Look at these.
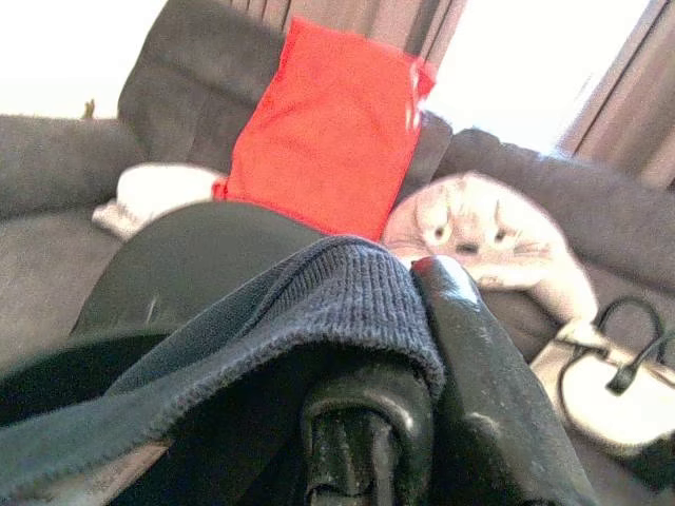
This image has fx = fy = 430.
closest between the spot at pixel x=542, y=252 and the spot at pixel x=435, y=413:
The spot at pixel x=435, y=413.
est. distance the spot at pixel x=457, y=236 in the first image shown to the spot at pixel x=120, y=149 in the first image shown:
80.2 cm.
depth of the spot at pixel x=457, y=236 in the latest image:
87.7 cm.
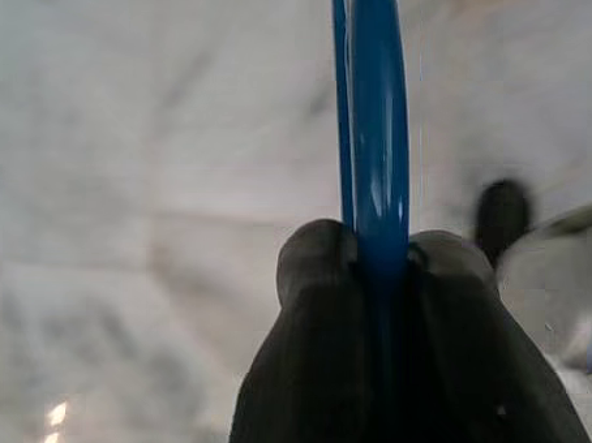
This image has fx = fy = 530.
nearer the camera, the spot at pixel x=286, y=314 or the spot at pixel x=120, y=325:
The spot at pixel x=286, y=314.
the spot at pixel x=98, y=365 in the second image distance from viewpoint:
84.5 cm.
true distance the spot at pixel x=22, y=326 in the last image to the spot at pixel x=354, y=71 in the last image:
91.8 cm.
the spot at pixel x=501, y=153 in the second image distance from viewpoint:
61.0 cm.
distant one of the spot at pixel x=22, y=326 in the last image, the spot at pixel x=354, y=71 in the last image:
The spot at pixel x=22, y=326 in the last image.
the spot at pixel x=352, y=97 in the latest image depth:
8.5 cm.
